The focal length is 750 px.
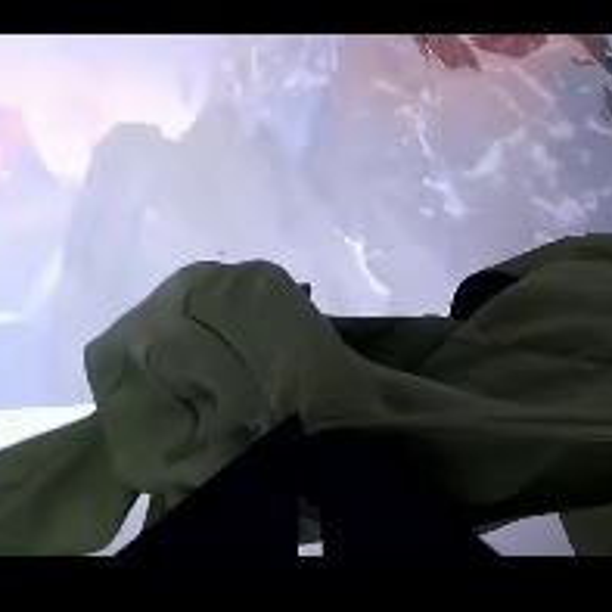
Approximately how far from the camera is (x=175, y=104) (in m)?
0.492

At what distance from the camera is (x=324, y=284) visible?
503 millimetres

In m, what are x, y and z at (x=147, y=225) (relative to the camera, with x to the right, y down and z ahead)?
(-0.104, -0.053, 0.486)

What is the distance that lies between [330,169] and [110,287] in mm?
167

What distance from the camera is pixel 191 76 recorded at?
49.6cm

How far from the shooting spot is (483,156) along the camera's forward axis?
0.522 meters

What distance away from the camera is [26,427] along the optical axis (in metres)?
0.474

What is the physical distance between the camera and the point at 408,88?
517mm

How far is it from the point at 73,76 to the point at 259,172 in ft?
0.445

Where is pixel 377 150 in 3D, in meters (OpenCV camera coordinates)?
(0.049, -0.107, 0.512)

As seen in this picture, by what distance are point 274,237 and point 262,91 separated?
0.099 metres

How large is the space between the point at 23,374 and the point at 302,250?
0.651 feet

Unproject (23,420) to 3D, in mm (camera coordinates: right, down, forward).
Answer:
(-181, 74, 474)

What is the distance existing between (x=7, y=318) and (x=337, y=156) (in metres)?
0.241

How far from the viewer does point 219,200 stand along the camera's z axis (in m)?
0.493

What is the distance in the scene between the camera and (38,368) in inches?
18.72

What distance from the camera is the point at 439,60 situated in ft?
1.712

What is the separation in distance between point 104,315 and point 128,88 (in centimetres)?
15.0
